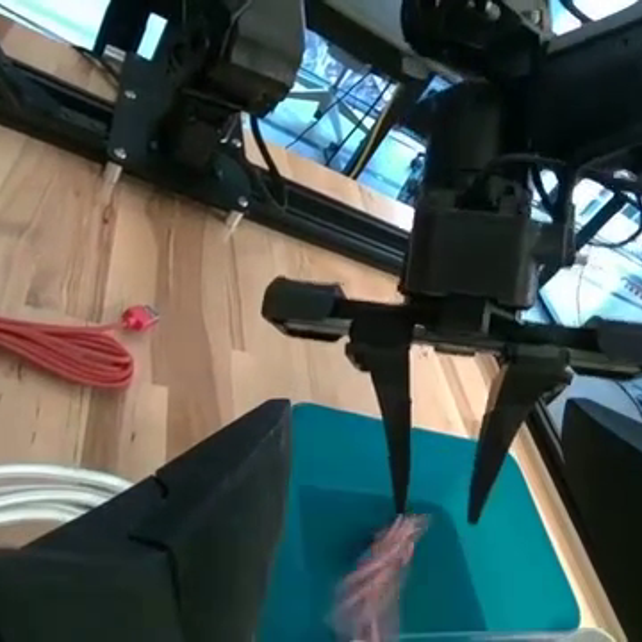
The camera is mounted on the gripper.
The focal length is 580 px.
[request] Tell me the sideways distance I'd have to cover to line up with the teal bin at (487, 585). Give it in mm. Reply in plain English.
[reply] In the left-right direction, the teal bin at (487, 585) is displaced from the claw by 60 mm right.
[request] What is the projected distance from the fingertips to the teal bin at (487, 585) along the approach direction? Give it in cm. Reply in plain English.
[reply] Along the gripper's pointing direction, the teal bin at (487, 585) lies ahead of the fingertips by 20.5 cm.
